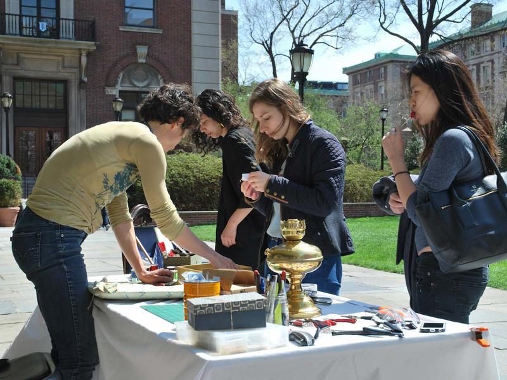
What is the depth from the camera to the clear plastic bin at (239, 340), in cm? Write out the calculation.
Edge pixels: (176, 337), (288, 340)
Real span across the line of sight ≈ 36.5 cm
Span in pixels = √((288 − 176)² + (340 − 337)²) = 112 px
Focal length ≈ 620 px
Depth = focal length × real span / span in pixels = 620 × 36.5 / 112 = 202.1 cm
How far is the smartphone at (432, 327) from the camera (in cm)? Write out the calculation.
Edge pixels: (419, 327), (445, 327)
Real span across the line of sight ≈ 9.5 cm
Span in pixels = 445 − 419 = 26 px
Depth = focal length × real span / span in pixels = 620 × 9.5 / 26 = 226.5 cm
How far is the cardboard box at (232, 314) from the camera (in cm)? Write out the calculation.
Edge pixels: (187, 315), (266, 308)
Real span across the line of sight ≈ 26.3 cm
Span in pixels = √((266 − 187)² + (315 − 308)²) = 79 px
Depth = focal length × real span / span in pixels = 620 × 26.3 / 79 = 206.4 cm
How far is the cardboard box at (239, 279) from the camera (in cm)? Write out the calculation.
Edge pixels: (177, 272), (253, 276)
Real span across the line of sight ≈ 39.0 cm
Span in pixels = √((253 − 177)² + (276 − 272)²) = 76 px
Depth = focal length × real span / span in pixels = 620 × 39.0 / 76 = 318.2 cm
